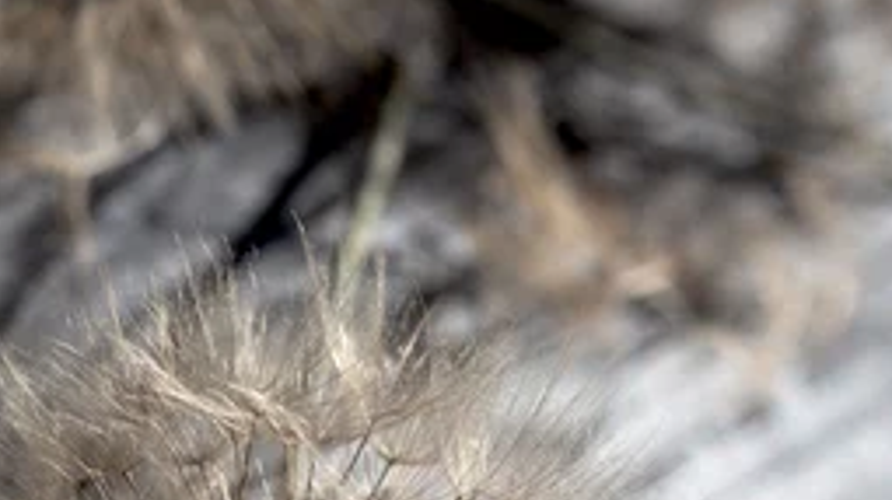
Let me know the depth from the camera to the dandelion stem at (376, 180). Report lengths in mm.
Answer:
247
